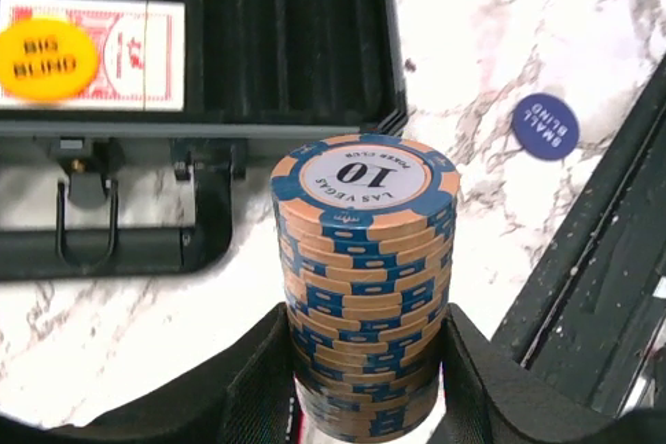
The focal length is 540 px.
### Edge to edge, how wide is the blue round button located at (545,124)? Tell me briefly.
I'd put it at 4.8 cm.

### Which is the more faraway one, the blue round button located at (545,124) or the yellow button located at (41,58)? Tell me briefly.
The blue round button is the farther one.

